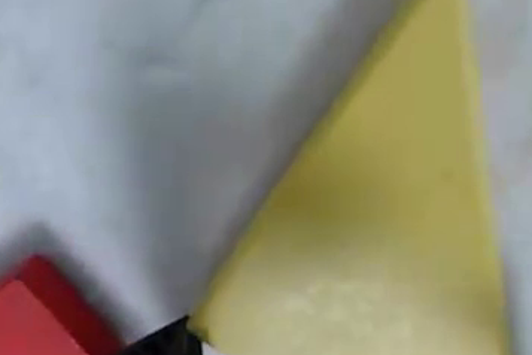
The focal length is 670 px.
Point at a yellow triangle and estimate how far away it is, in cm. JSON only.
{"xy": [358, 297], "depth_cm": 10.7}
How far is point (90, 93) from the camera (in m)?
0.102
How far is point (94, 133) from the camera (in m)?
0.105
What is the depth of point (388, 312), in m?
0.107
